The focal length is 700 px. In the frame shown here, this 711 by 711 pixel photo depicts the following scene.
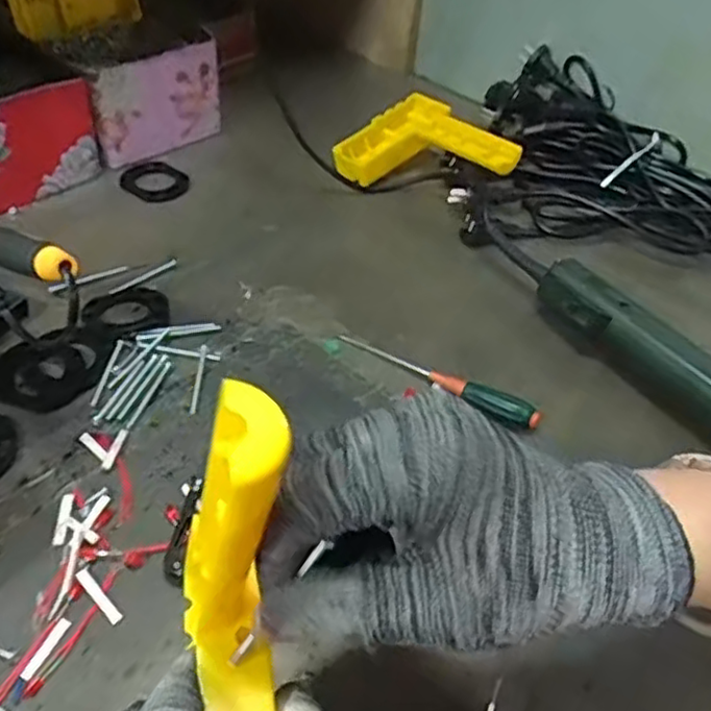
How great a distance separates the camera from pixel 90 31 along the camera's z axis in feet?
2.298

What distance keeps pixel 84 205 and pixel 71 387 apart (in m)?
0.222

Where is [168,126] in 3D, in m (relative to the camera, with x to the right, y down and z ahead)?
(-0.173, -0.212, 0.652)

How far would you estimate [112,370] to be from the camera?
46.2cm

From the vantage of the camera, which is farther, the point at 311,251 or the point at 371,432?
the point at 311,251

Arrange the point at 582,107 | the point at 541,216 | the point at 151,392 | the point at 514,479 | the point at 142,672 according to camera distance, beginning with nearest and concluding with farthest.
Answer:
the point at 514,479
the point at 142,672
the point at 151,392
the point at 541,216
the point at 582,107

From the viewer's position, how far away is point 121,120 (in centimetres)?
61.7

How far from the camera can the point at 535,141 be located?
707 millimetres

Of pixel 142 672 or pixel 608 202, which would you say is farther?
pixel 608 202

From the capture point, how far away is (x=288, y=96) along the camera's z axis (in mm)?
968

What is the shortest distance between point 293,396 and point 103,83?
1.103ft

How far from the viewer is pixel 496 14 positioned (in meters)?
0.764

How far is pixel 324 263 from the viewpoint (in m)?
0.566

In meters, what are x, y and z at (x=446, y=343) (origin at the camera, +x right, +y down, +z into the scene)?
(0.066, -0.009, 0.512)

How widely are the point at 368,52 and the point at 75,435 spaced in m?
0.626

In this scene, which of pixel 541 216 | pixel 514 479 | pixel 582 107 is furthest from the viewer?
pixel 582 107

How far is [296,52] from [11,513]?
74.1cm

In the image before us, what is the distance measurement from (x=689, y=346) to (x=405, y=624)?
0.344 meters

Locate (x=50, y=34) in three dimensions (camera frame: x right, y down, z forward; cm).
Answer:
(-29.9, -31.4, 69.0)

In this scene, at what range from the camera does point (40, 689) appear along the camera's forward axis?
32.0 cm

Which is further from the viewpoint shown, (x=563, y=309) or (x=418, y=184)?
(x=418, y=184)

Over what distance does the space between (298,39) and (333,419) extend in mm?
656

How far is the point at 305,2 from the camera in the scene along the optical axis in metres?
0.887
